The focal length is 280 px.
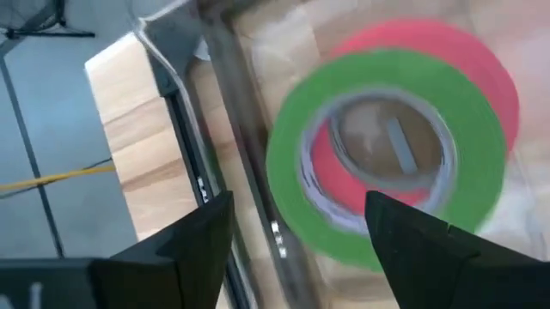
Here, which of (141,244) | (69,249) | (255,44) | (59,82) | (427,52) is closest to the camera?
(141,244)

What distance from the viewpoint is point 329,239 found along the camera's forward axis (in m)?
0.166

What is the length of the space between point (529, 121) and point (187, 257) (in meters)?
0.204

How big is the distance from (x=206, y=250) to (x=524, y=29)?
0.686 feet

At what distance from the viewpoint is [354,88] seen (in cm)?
15.5

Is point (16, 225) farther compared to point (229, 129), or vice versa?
point (16, 225)

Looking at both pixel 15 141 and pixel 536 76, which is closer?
pixel 536 76

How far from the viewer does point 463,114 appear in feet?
0.468

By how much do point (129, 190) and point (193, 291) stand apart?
264 mm

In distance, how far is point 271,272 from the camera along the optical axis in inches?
9.20

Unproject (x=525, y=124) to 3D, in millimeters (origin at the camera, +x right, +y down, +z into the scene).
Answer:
(149, -19, 165)

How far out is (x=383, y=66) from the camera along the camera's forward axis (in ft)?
0.488

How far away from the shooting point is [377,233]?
0.096m

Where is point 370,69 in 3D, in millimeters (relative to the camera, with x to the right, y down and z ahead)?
(51, -48, 151)

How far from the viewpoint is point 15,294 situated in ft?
0.117

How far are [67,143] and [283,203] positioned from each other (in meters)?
1.923

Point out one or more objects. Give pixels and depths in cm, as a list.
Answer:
- green tape roll (387, 146): 18.0 cm
- red-pink tape roll (481, 60): 14.9 cm

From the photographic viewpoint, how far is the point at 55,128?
1659 millimetres
